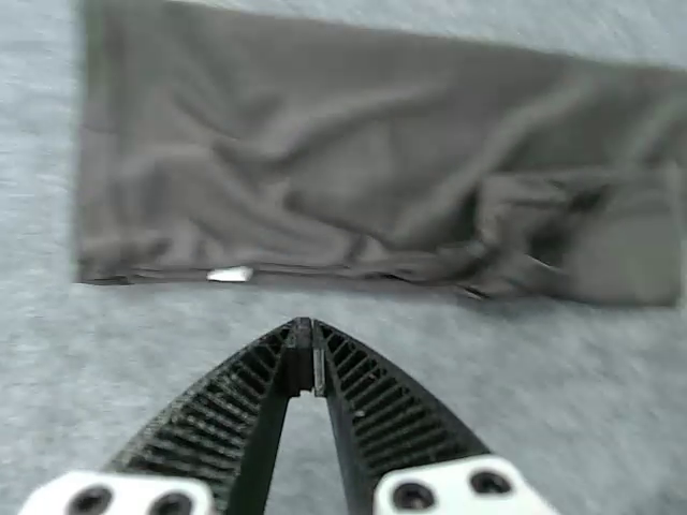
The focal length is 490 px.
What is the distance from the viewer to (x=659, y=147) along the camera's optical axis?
289mm

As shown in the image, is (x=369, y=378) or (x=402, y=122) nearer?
(x=369, y=378)

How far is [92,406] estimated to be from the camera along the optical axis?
10.14 inches

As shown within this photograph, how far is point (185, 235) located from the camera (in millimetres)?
264

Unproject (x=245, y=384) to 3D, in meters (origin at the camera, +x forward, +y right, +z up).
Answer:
(0.104, -0.018, -0.028)

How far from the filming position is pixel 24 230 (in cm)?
25.7

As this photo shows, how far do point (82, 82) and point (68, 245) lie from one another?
8.7 centimetres

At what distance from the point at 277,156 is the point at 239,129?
0.025m

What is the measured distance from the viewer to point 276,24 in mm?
272

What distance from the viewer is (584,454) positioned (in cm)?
28.1

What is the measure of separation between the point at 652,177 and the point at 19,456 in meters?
0.383

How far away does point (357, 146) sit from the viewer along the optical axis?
0.273 metres

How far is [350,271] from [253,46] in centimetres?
13.5

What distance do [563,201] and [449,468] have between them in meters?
0.246

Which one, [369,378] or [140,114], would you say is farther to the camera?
[140,114]

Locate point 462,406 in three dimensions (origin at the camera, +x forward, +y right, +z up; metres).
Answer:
(0.275, 0.074, -0.086)

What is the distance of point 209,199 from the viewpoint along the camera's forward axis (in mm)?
265

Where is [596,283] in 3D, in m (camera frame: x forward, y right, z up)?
(0.284, 0.154, -0.018)

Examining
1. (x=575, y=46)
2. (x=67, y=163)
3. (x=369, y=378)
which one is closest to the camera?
(x=369, y=378)

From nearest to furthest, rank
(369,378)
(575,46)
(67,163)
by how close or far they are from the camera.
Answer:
1. (369,378)
2. (67,163)
3. (575,46)

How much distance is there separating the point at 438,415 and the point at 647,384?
0.258 meters

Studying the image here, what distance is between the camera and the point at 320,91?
27.3 cm

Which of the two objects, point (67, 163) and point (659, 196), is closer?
point (67, 163)
